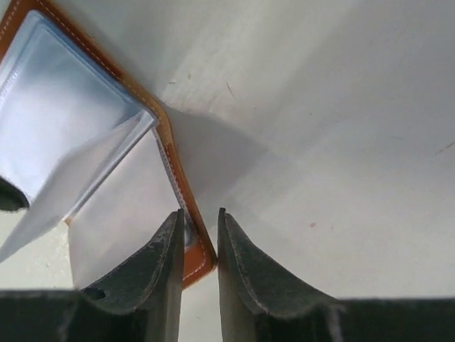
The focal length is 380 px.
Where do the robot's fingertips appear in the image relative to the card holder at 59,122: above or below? Below
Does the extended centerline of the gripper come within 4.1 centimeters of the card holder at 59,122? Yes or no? No
